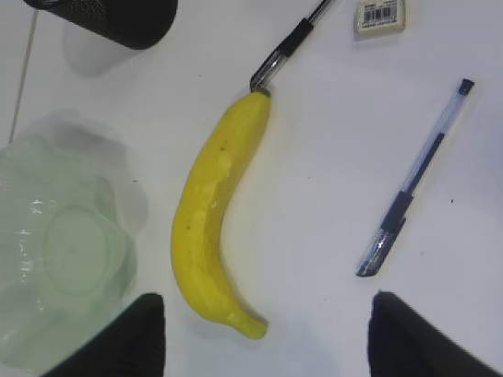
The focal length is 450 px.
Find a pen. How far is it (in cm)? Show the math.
Pixel: (392, 223)
Opposite edges: (363, 277), (469, 80)
Apparent span = √((469 − 363)² + (277 − 80)²) = 224 px
Physical span ≈ 15.0 cm
Depth = focal length × physical span / apparent span = 450 × 15.0 / 224 = 30.1 cm
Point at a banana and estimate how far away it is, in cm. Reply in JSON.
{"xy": [224, 157], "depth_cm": 35.0}
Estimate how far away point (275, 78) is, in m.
0.37
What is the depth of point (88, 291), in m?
0.46
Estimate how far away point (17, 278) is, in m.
0.49
